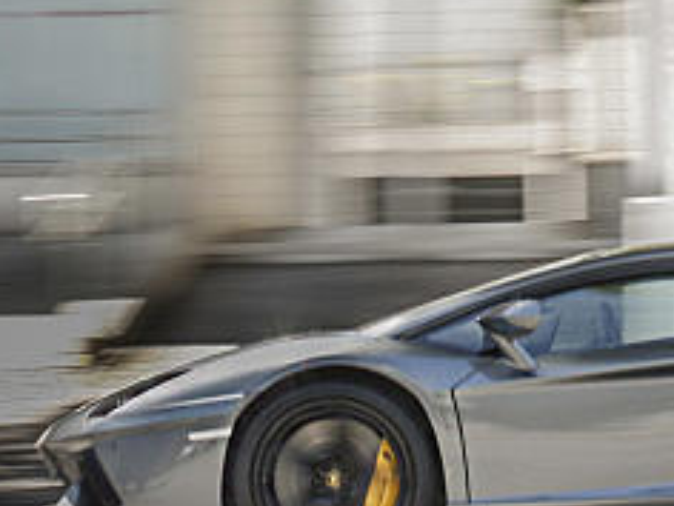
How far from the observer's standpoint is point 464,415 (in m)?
6.32

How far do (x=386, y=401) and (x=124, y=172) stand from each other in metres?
7.45

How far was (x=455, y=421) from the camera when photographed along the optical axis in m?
6.32

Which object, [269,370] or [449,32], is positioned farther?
[449,32]

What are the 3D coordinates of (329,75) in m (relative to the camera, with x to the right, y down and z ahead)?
(-0.04, -1.09, 14.22)

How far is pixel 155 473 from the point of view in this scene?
6.48 metres

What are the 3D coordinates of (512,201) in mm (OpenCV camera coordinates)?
(1077, -316, 14073)

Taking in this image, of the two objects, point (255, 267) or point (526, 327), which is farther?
point (255, 267)

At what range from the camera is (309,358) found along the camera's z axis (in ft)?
21.3

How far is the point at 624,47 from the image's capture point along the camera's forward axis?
14.0 m

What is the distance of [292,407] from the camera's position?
21.2 feet

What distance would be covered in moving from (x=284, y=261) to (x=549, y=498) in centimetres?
760

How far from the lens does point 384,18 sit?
14.2m

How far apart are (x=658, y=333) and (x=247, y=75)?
8006 mm

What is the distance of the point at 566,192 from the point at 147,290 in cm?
274

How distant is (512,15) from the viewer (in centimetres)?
1418

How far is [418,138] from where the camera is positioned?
14197 mm

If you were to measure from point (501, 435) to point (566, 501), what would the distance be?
26cm

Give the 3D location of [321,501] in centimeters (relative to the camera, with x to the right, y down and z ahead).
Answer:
(-4, 70, 648)

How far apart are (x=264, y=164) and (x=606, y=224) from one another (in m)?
2.13
